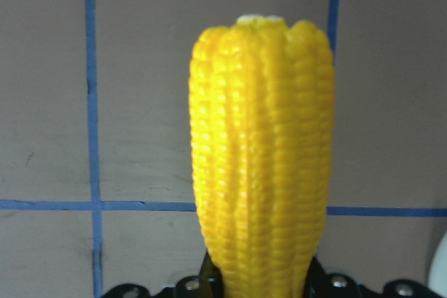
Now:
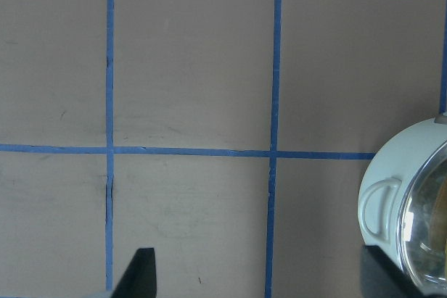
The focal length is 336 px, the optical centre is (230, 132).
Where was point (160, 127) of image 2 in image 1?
[164, 177]
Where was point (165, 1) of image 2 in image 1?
[170, 0]
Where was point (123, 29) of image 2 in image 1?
[110, 39]
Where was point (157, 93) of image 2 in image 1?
[159, 130]
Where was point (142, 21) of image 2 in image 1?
[137, 28]
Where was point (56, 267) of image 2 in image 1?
out of view
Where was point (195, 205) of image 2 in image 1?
hidden
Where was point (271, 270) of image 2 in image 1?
out of view
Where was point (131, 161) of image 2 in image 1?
[126, 220]
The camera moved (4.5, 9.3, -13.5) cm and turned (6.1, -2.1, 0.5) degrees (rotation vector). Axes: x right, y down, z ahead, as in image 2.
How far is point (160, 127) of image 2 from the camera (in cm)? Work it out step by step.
In image 1: (164, 177)
Lens distortion: small
Without the rotation = (164, 177) rotated by (-6.1, 2.1, -0.5) degrees = (176, 214)
Disparity in y = 214 - 127 = 87 px
Pixels from centre = 214 - 132 = 82 px
Depth = (focal length × move down - pixels from centre × move ahead) / disparity = (336 × 9.3 - 82 × (-13.5)) / 87 = (3124.8 - (-1107)) / 87 = 4231.8 / 87 = 48.6 cm
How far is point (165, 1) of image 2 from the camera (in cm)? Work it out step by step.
In image 1: (170, 0)
Lens distortion: small
Without the rotation = (170, 0) rotated by (-6.1, 2.1, -0.5) degrees = (184, 41)
Disparity in y = 41 - 1 = 40 px
Pixels from centre = 41 - 132 = -91 px
Depth = (focal length × move down - pixels from centre × move ahead) / disparity = (336 × 9.3 - (-91) × (-13.5)) / 40 = (3124.8 - 1228.5) / 40 = 1896.3 / 40 = 47.4 cm
